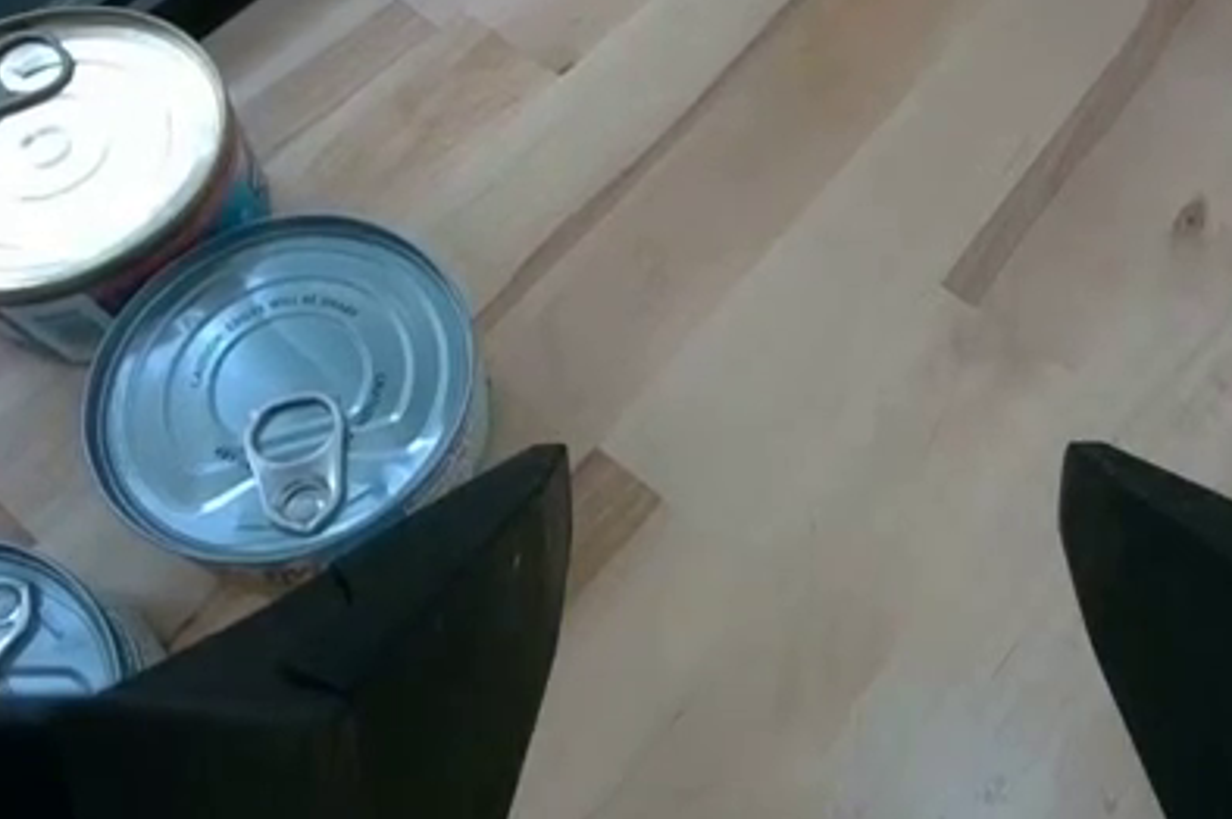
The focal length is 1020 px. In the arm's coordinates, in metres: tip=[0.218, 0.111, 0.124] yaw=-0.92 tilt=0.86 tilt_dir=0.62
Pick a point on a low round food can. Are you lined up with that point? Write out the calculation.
Low round food can: pixel (289, 376)
Where the gripper would land if lowered straight down: (754, 684)
Gap right in the image ≈ -0.107 m
Gap up in the image ≈ 0.060 m
Image right, in the arm's axes = (cos(yaw), sin(yaw)) = (cos(-0.92), sin(-0.92)) = (0.606, -0.796)
Image up, in the arm's axes = (-sin(yaw), cos(yaw)) = (0.796, 0.606)
Move = gap right × image right + gap up × image up = -0.107 × (0.606, -0.796) + 0.060 × (0.796, 0.606) = (-0.017, 0.122) m
New position = tip + move = (0.218, 0.111) + (-0.017, 0.122) = (0.201, 0.233) m
Distance to move = √((-0.017)² + 0.122²) = 0.123 m
Lined up (within 0.02 m)? 0.123 ≥ 0.02, so no
